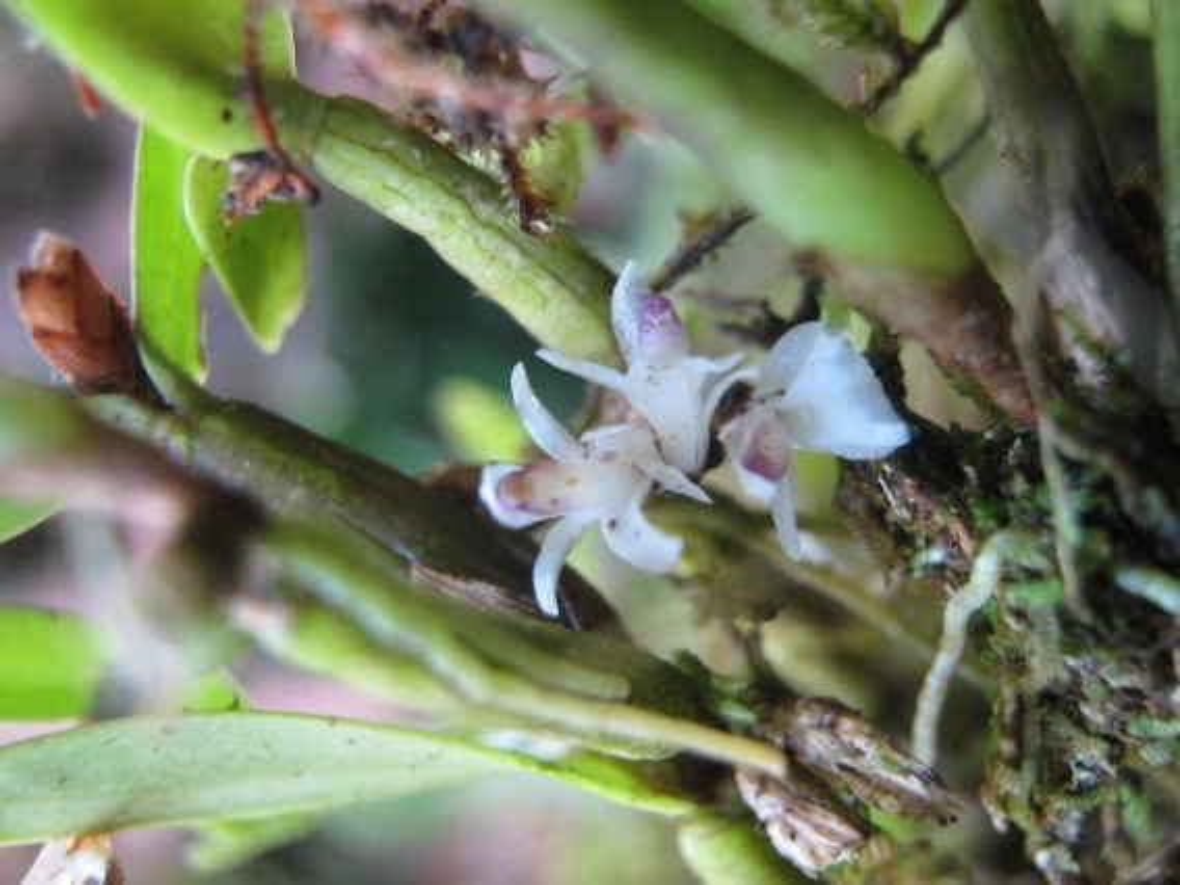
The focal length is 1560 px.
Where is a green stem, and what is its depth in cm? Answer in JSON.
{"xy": [456, 219], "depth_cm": 8.3}
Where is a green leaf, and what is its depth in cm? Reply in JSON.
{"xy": [165, 256], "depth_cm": 8.9}
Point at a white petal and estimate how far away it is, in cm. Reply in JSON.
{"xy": [840, 404], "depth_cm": 7.6}
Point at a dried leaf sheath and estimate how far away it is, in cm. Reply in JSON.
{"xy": [79, 320], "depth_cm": 8.1}
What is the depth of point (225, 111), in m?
0.075
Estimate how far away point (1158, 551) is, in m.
0.070
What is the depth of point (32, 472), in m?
0.063
